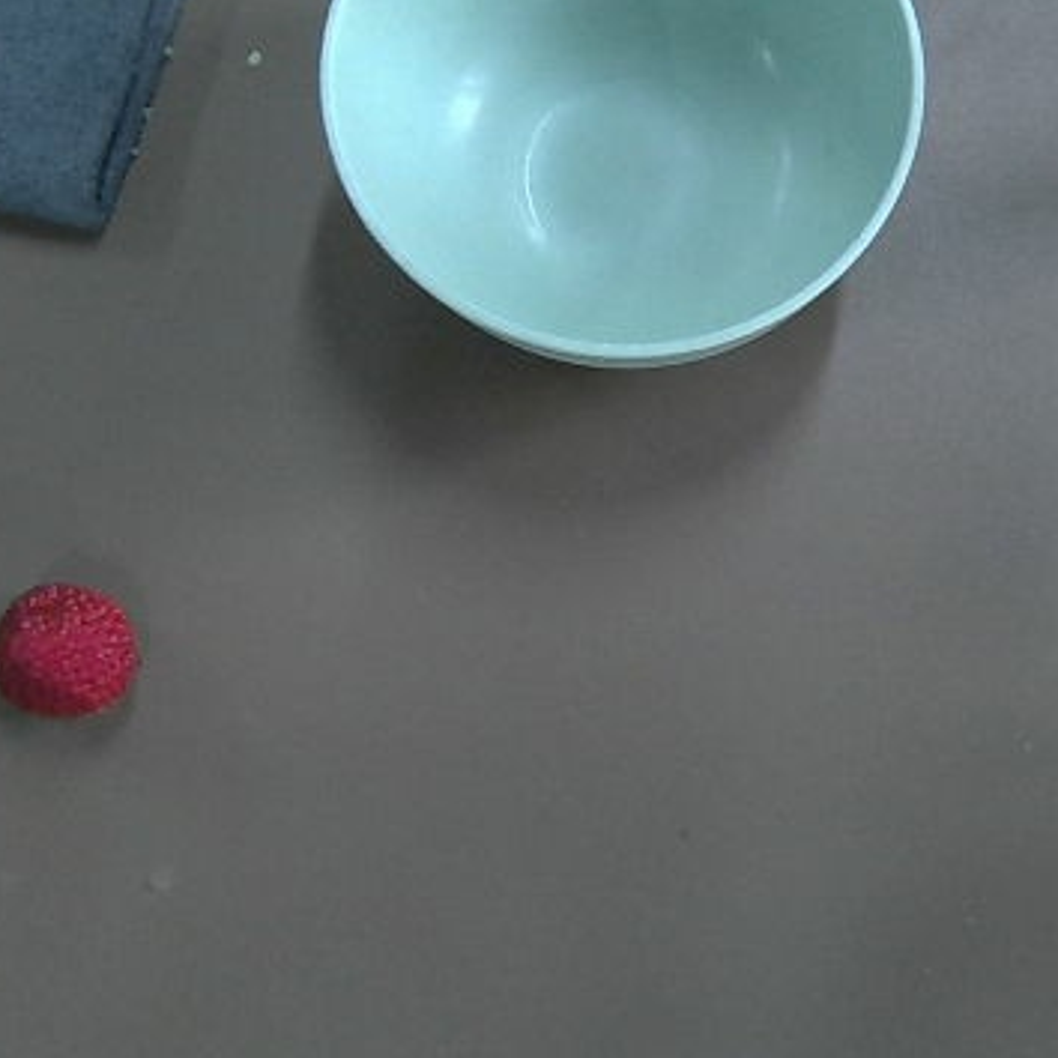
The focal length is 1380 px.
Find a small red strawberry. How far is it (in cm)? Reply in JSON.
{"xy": [61, 656], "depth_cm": 30.7}
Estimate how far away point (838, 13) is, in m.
0.329
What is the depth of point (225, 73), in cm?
36.5
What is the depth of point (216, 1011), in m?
0.322
